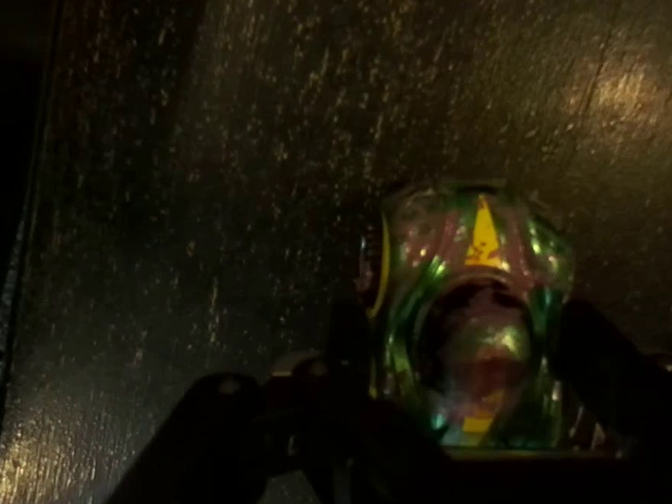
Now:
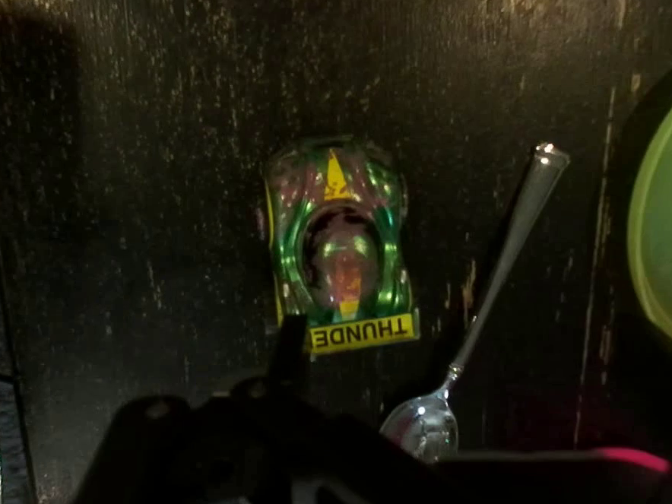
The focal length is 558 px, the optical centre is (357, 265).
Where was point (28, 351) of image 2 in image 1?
[31, 354]
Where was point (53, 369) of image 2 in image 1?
[55, 385]
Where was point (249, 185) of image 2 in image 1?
[370, 217]
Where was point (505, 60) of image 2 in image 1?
out of view
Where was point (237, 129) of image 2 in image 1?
[377, 143]
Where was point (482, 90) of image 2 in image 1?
out of view
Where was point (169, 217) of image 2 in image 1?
[258, 231]
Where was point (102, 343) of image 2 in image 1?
[126, 369]
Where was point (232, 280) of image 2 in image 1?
[312, 331]
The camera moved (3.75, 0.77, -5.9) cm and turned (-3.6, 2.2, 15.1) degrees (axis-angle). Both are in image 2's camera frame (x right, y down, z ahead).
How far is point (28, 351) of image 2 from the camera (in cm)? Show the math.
Match in image 1: (31, 354)
Lens distortion: small
With the camera's turn undone = (31, 354) rotated by (3.6, -2.2, -15.1) degrees = (37, 405)
Shift in y = 405 - 351 = 54 px
Pixels from centre = 405 - 265 = 140 px
Depth = (focal length * move down - pixels from centre * move ahead) / shift = (558 * 0.77 - 140 * (-5.9)) / 54 = (429.66 - (-826)) / 54 = 1255.66 / 54 = 23.3 cm
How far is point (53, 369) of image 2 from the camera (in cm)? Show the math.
Match in image 1: (55, 385)
Lens distortion: small
With the camera's turn undone = (55, 385) rotated by (3.6, -2.2, -15.1) degrees = (70, 428)
Shift in y = 428 - 369 = 59 px
Pixels from centre = 428 - 265 = 163 px
Depth = (focal length * move down - pixels from centre * move ahead) / shift = (558 * 0.77 - 163 * (-5.9)) / 59 = (429.66 - (-961.7)) / 59 = 1391.36 / 59 = 23.6 cm
